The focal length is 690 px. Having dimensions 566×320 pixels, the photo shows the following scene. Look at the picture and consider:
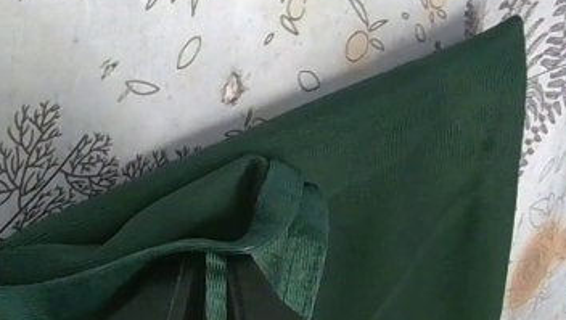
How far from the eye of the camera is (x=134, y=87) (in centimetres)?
13.0

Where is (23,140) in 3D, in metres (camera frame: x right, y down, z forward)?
(-0.045, -0.003, 0.116)

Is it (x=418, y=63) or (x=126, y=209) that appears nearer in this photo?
(x=126, y=209)

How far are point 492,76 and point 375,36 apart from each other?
0.054 metres

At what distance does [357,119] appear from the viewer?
0.590ft

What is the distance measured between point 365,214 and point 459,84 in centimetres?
4.7

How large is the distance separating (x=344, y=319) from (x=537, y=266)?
161 millimetres

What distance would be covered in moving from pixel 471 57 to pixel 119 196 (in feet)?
0.384

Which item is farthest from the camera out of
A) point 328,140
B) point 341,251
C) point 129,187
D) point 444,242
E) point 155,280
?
point 444,242

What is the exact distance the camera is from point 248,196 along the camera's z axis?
155mm

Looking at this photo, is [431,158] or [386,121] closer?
[386,121]

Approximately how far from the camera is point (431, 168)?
0.212m

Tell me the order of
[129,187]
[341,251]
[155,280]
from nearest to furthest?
[155,280] < [129,187] < [341,251]

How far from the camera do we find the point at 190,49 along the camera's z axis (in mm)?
136

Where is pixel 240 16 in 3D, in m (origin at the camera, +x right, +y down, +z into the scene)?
(-0.009, -0.029, 0.143)

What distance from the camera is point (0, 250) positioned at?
120mm

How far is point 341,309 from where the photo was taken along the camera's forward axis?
20.9 cm

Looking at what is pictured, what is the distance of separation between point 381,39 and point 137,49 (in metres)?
0.076

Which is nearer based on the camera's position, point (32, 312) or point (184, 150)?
point (32, 312)

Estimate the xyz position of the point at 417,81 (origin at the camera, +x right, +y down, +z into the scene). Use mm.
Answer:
(36, -21, 191)

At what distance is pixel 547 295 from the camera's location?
1.204ft

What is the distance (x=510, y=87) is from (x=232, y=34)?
0.113m

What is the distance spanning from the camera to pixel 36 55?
0.112 meters
